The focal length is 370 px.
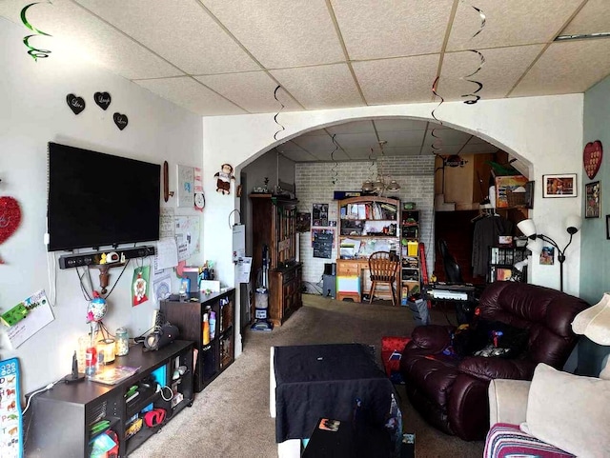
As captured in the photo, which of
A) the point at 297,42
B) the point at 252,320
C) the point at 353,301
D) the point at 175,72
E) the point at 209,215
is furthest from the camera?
the point at 353,301

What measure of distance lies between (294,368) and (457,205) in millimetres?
5288

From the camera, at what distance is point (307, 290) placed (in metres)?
7.20

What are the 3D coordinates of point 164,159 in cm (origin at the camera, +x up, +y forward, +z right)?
(61, 322, -123)

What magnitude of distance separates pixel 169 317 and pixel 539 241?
3.22m

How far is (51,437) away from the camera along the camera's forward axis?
198 cm

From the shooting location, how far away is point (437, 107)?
327 cm

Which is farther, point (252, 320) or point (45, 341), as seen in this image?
point (252, 320)

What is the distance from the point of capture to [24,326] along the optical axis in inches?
79.6

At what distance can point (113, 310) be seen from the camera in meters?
2.67

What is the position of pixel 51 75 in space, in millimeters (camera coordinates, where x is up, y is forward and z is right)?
(909, 2178, -1500)

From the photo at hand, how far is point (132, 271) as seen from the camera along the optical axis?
9.34 ft

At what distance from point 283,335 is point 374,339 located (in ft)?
3.70

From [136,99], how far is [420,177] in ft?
16.6

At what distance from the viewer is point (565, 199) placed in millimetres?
3055

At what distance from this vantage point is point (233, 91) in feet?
9.87

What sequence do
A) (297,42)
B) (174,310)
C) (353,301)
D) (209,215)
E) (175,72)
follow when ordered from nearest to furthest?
(297,42) < (175,72) < (174,310) < (209,215) < (353,301)

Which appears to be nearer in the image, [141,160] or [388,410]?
[388,410]

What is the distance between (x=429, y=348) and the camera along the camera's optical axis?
120 inches

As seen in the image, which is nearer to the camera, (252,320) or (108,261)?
(108,261)

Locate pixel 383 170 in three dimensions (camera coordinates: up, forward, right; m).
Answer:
(1.07, 6.79, 1.45)

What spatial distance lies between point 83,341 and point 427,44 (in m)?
2.81

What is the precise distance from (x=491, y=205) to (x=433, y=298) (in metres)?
1.36
